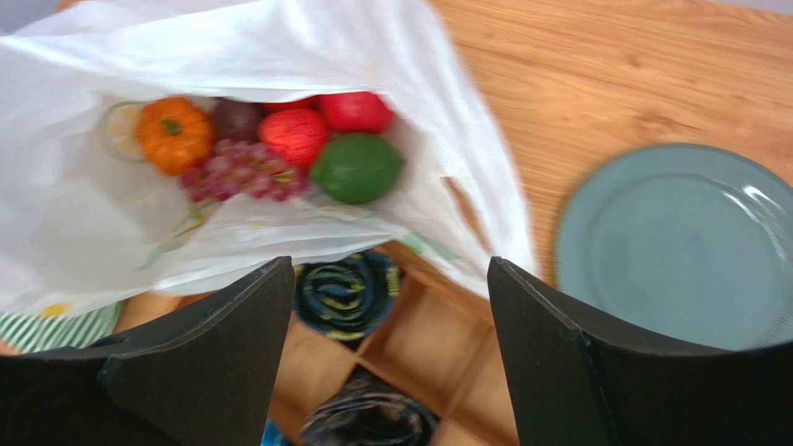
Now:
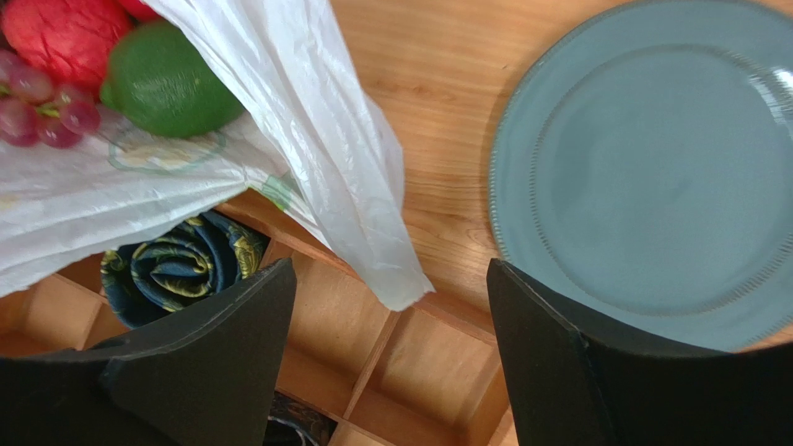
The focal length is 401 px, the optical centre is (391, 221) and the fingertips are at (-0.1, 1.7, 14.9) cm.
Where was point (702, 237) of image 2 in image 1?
[716, 303]
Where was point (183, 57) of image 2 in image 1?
[370, 154]
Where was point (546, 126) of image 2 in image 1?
[596, 218]
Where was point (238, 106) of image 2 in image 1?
[388, 188]
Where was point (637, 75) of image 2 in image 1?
[656, 190]
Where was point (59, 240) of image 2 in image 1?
[283, 252]
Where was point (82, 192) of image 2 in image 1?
[297, 225]
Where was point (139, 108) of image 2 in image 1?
[335, 182]
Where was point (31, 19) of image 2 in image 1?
[282, 127]
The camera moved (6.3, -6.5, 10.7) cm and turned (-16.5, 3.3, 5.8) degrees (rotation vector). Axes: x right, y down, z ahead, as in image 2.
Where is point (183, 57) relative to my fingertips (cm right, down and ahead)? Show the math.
Same point in image 1: (370, 154)
Lens distortion: small
With the camera's turn undone = (370, 154) rotated by (16.5, -3.3, -5.8) degrees = (330, 29)
Parallax in x = 330 − 183 = 147 px
Pixels from centre = 330 − 391 = -61 px
Depth = (focal length × move right − pixels from centre × move ahead) ÷ parallax = (401 × 6.3 − (-61) × 10.7) ÷ 147 = (2526.3 − (-652.7)) ÷ 147 = 3179 ÷ 147 = 21.6 cm
Right of the camera = (x − centre x) × depth ÷ focal length = (183 − 391) × 21.6 ÷ 401 = -11.2 cm
Down from the camera = (y − centre y) × depth ÷ focal length = (57 − 221) × 21.6 ÷ 401 = -8.8 cm
Offset = (right, down, depth) − fingertips = (-11.2, -8.8, 21.6) − (-0.1, 1.7, 14.9) = (-11.1, -10.5, 6.7) cm
If I closed now, would that point be between the fingertips? no
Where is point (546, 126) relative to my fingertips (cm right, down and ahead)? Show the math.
Same point in image 1: (596, 218)
Lens distortion: small
With the camera's turn undone = (596, 218) rotated by (16.5, -3.3, -5.8) degrees = (570, 80)
Parallax in y = 80 − 126 = -46 px
Pixels from centre = 80 − 221 = -141 px
Depth = (focal length × move down − pixels from centre × move ahead) ÷ parallax = (401 × (-6.5) − (-141) × 10.7) ÷ (-46) = (-2606.5 − (-1508.7)) ÷ (-46) = -1097.8 ÷ (-46) = 23.9 cm
Right of the camera = (x − centre x) × depth ÷ focal length = (546 − 391) × 23.9 ÷ 401 = 9.2 cm
Down from the camera = (y − centre y) × depth ÷ focal length = (126 − 221) × 23.9 ÷ 401 = -5.7 cm
Offset = (right, down, depth) − fingertips = (9.2, -5.7, 23.9) − (-0.1, 1.7, 14.9) = (9.3, -7.4, 9.0) cm
If I closed now, would that point be between the fingertips? no
